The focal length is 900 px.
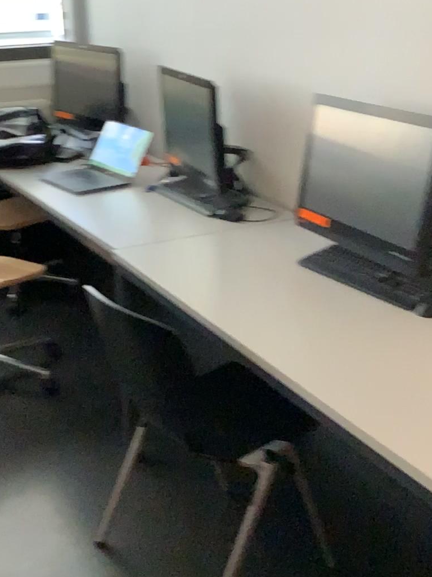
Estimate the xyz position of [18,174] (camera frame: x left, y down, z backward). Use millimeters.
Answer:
(797, -460, -3620)

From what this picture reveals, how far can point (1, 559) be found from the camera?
2.49 metres

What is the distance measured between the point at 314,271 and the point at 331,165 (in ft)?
0.97

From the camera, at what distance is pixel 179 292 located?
2.40m

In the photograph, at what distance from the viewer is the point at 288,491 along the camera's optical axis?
2739mm

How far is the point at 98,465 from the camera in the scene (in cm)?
296

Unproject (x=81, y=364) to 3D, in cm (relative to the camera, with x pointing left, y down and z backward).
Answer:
(54, 31, -364)

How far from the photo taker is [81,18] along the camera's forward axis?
4.55m

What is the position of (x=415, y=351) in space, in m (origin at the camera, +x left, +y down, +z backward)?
(-0.45, 0.14, -2.04)

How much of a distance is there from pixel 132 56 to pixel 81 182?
82 cm

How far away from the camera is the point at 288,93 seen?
9.84 feet

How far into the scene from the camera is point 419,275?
91.1 inches

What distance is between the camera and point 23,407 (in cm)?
334

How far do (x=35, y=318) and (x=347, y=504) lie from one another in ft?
6.46

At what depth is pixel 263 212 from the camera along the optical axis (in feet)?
10.3
